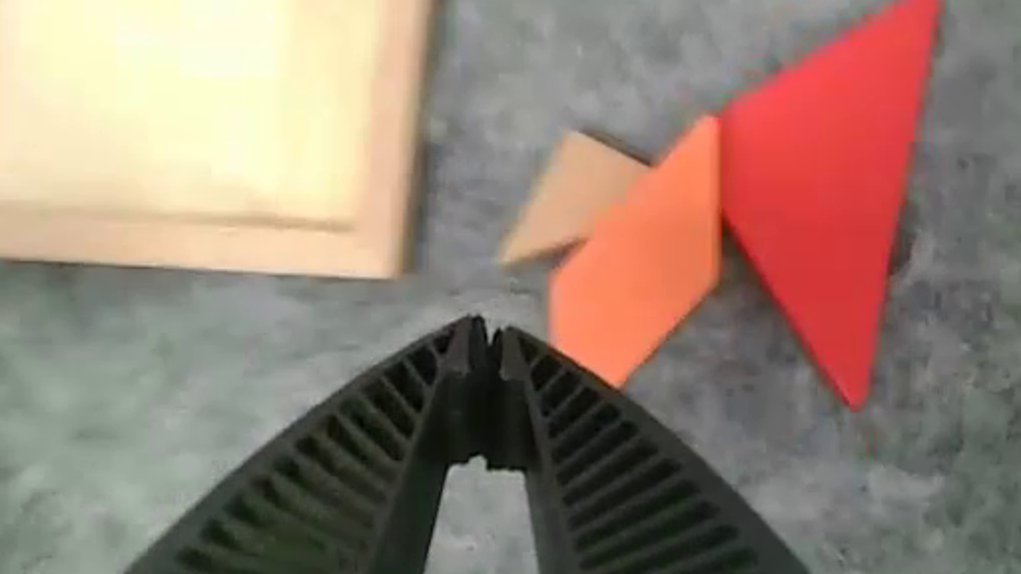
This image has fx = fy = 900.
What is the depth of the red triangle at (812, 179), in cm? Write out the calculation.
Actual span ≈ 3.9 cm
Edges: (722, 162), (902, 196)
Span in the image = √((902 - 722)² + (196 - 162)²) = 183 px
Depth = focal length · actual span / span in the image = 900 · 3.9 / 183 = 19.2 cm
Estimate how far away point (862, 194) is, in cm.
19.4
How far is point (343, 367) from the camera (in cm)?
20.2
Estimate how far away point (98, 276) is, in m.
0.209
